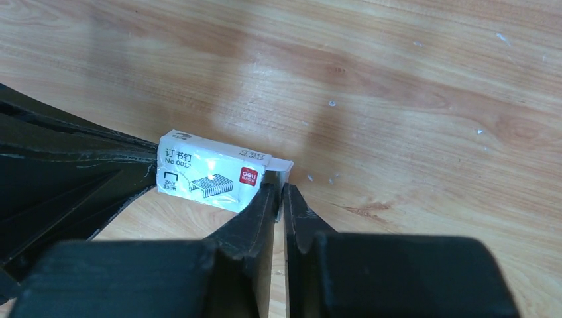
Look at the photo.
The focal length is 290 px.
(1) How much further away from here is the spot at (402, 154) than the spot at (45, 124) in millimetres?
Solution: 40 millimetres
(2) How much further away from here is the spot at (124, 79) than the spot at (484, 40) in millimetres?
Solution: 33 millimetres
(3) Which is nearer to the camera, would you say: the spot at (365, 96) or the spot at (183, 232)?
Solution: the spot at (365, 96)
